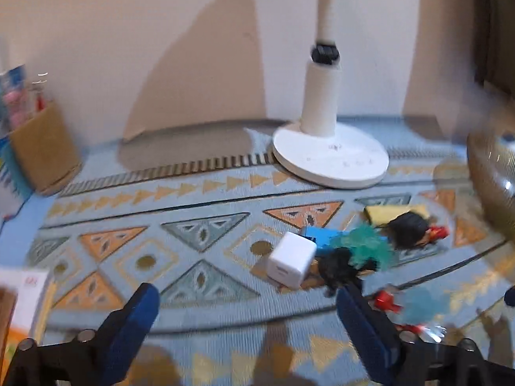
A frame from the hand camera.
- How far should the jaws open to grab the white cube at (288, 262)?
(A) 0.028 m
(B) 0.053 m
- A
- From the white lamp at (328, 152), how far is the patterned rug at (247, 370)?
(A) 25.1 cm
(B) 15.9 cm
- A
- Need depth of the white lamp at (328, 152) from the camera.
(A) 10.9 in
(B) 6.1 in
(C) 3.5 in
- A
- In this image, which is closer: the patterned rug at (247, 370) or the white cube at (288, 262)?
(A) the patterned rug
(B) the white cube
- A
